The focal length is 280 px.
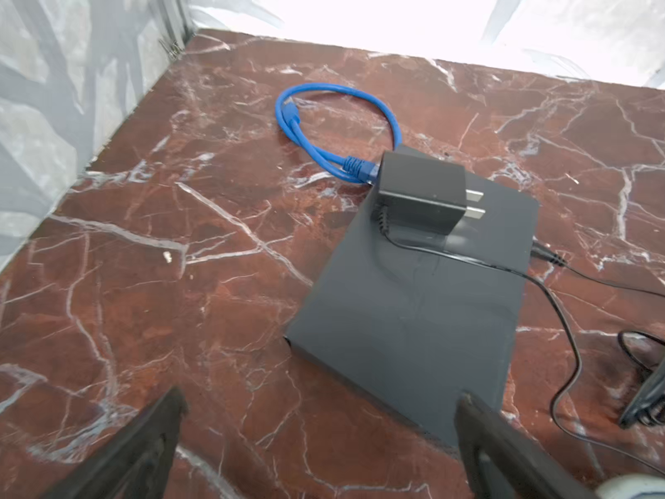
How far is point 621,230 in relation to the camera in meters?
0.224

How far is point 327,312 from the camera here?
5.74 inches

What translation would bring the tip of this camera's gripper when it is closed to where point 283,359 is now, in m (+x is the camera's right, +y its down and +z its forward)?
(-0.022, 0.007, 0.063)

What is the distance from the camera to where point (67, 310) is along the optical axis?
15.9 centimetres

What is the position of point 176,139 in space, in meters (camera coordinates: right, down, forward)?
(-0.137, -0.090, 0.237)

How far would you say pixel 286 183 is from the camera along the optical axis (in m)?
0.221

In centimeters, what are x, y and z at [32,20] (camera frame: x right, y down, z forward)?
(-24.6, -17.5, 21.4)

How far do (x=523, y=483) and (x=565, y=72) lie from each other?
457 millimetres

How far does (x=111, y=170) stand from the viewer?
0.215 m

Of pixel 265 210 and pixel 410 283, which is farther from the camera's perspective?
pixel 265 210

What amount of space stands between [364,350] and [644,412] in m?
0.143

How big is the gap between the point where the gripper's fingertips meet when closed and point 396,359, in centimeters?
5.7

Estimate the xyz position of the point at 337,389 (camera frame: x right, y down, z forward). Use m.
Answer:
(0.002, 0.071, 0.151)

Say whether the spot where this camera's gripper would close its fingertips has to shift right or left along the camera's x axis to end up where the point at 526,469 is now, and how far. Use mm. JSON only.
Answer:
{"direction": "right", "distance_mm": 50}

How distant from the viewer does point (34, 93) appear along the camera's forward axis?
0.727 ft

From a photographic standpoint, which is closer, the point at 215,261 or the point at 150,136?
the point at 215,261

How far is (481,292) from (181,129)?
264 millimetres

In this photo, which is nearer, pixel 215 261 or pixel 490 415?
pixel 490 415

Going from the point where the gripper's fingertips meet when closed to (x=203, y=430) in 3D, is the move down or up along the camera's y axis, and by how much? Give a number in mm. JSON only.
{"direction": "down", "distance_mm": 34}

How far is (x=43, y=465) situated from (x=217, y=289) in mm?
108

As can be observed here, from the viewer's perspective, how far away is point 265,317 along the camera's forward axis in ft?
0.548

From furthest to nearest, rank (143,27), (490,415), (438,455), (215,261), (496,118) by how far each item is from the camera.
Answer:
(143,27) → (496,118) → (215,261) → (438,455) → (490,415)

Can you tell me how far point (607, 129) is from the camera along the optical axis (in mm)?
286

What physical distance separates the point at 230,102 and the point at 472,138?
0.231 m

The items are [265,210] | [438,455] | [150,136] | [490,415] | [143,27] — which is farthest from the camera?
[143,27]

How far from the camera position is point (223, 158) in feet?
0.754

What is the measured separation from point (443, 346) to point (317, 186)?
5.45 inches
